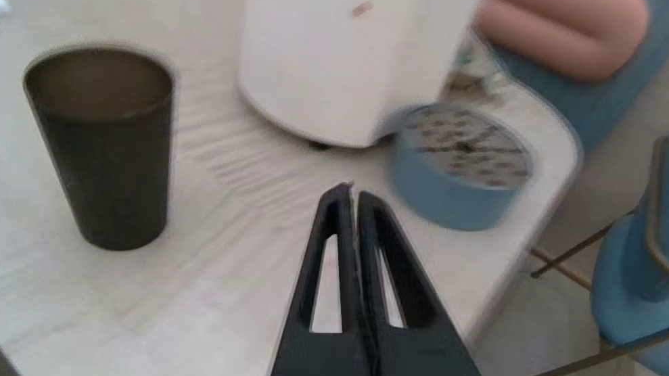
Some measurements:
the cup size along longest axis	13.0cm
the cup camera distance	28.5cm
